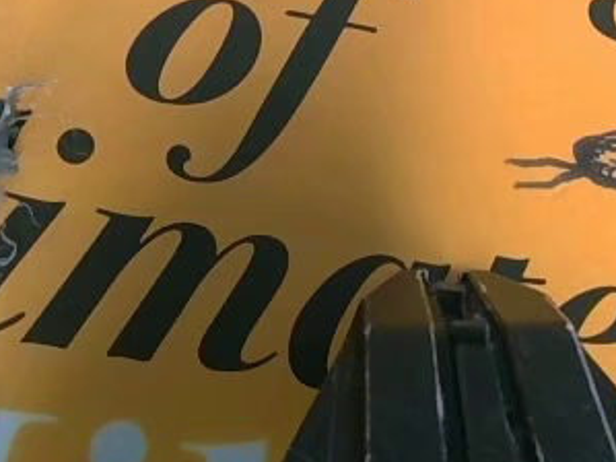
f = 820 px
Report the depth value at the surface at (x=584, y=411).
A: 0.068 m
B: 0.046 m
Answer: A
Can you tell how far the surface at (x=481, y=38) is from the camera?
A: 0.400 m
B: 0.269 m
C: 0.122 m
D: 0.181 m
Answer: C
From the camera's viewpoint, is the surface at (x=338, y=386) closer in than the surface at (x=411, y=106)?
A: Yes
B: No
Answer: A
Where along the depth axis is the surface at (x=530, y=215), counting from the camera?
A: 0.111 m
B: 0.059 m
C: 0.210 m
D: 0.398 m
Answer: A
